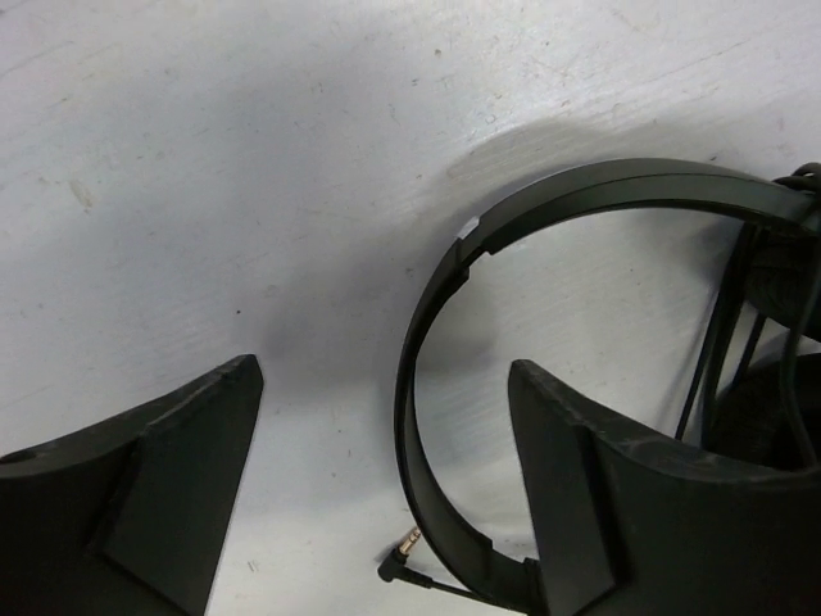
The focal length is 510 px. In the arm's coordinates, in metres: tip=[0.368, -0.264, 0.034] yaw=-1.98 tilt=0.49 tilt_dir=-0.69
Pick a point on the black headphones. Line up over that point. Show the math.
Black headphones: pixel (748, 426)
Spot straight below the gripper: (378, 349)
Offset right in the picture ≈ 0.131 m
Offset up in the picture ≈ -0.035 m
Picture right, in the arm's axes = (cos(yaw), sin(yaw)) = (cos(-1.98), sin(-1.98)) = (-0.398, -0.917)
Picture up, in the arm's axes = (-sin(yaw), cos(yaw)) = (0.917, -0.398)
Move = offset right × picture right + offset up × picture up = 0.131 × (-0.398, -0.917) + (-0.035) × (0.917, -0.398) = (-0.084, -0.106) m
New position = tip + move = (0.368, -0.264) + (-0.084, -0.106) = (0.284, -0.370) m
Length of the move = √((-0.084)² + (-0.106)²) = 0.135 m
Already lined up (within 0.02 m)? 0.135 ≥ 0.02, so no
